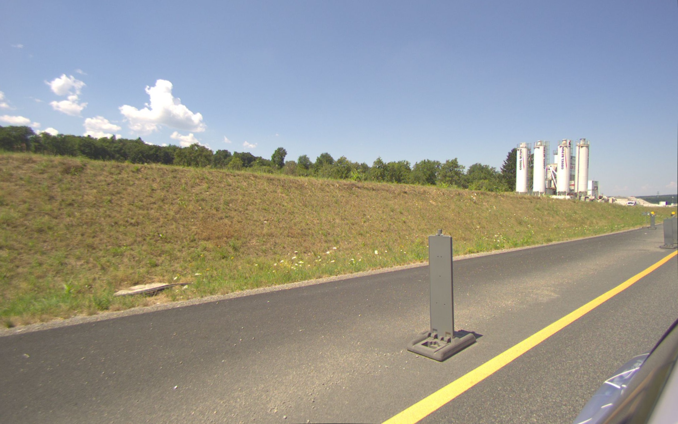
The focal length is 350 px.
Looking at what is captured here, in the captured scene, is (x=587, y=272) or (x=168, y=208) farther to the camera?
(x=168, y=208)

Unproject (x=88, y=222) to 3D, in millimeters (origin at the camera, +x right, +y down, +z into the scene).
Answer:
(-6366, 359, 9062)

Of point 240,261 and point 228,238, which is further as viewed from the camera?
point 228,238

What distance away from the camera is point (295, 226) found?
41.8ft

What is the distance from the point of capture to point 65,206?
9.19 metres

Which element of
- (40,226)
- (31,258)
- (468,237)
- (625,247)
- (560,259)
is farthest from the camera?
(468,237)

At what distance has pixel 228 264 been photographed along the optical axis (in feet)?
30.9

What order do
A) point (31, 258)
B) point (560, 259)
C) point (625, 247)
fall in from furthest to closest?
point (625, 247)
point (560, 259)
point (31, 258)

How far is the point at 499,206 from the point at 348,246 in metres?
17.4

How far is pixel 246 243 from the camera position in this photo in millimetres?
10774

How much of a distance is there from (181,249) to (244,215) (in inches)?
114

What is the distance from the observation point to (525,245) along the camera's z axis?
1551 centimetres

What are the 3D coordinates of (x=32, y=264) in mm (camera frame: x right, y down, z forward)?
(-6382, 1141, 7416)

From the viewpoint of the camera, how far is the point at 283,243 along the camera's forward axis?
11.5 meters

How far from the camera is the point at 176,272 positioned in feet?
27.7

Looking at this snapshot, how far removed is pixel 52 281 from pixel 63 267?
598mm

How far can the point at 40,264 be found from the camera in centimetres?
747

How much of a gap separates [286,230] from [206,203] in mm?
2787

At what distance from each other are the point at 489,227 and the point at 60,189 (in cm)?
2036

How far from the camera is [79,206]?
9.38m

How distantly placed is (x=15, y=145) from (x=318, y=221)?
371 inches

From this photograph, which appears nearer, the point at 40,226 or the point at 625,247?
the point at 40,226

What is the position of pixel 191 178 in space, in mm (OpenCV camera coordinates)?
(-5043, -991, 12385)
